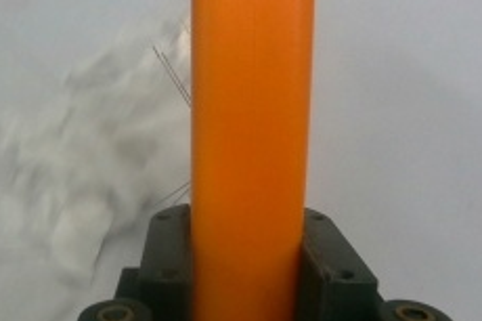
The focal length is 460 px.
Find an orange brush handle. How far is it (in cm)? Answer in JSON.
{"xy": [254, 1], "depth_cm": 7.6}
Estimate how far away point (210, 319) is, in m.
0.09
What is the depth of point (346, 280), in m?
0.07
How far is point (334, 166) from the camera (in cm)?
22.2
